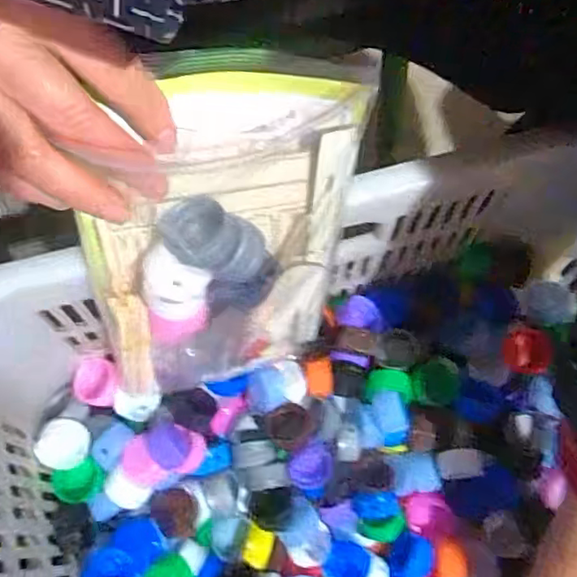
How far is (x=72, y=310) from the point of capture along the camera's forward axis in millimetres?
344

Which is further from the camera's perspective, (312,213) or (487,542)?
(487,542)

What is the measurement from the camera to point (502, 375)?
0.442 m

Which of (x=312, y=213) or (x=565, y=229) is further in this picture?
(x=565, y=229)

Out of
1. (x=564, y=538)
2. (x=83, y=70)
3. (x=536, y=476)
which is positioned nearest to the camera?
(x=83, y=70)

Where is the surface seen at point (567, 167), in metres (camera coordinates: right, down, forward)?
(0.205, -0.088, 0.433)

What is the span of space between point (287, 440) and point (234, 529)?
0.079 metres

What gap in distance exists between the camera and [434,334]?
46.0 cm

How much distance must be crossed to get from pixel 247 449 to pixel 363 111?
26.5 centimetres

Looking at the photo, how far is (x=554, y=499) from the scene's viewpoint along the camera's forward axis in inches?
16.50

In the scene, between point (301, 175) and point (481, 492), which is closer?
point (301, 175)

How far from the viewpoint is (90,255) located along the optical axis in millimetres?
302

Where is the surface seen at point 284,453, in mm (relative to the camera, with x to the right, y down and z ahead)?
(-3, 121, 433)

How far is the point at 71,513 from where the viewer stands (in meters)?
0.404

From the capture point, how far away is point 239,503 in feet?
1.420

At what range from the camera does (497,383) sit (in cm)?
44.2

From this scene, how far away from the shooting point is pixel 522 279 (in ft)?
1.467

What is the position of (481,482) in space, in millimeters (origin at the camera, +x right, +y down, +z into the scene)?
(142, 142, 434)

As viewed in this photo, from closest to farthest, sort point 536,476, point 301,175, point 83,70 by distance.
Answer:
1. point 83,70
2. point 301,175
3. point 536,476

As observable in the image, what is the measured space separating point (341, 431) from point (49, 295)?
22.5cm

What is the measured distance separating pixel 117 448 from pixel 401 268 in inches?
9.51

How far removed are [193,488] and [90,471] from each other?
0.242ft

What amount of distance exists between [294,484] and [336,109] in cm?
27.7
